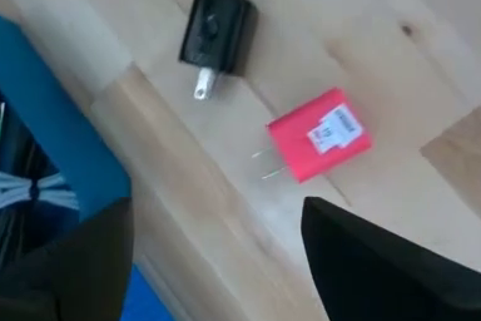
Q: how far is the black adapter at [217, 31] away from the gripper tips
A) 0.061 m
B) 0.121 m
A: B) 0.121 m
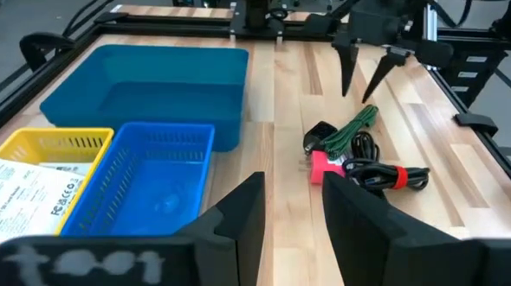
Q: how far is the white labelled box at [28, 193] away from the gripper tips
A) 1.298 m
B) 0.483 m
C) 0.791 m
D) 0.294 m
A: D) 0.294 m
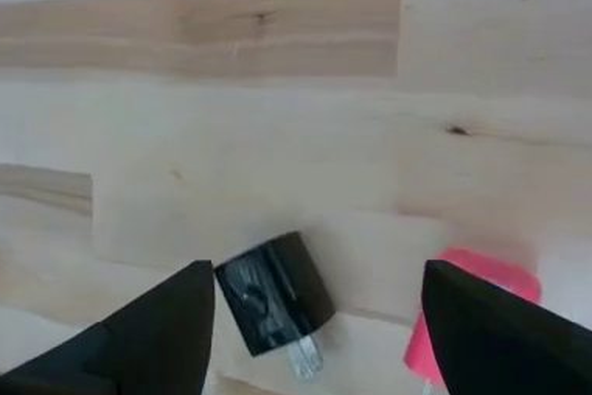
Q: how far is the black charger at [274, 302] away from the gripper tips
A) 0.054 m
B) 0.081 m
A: B) 0.081 m
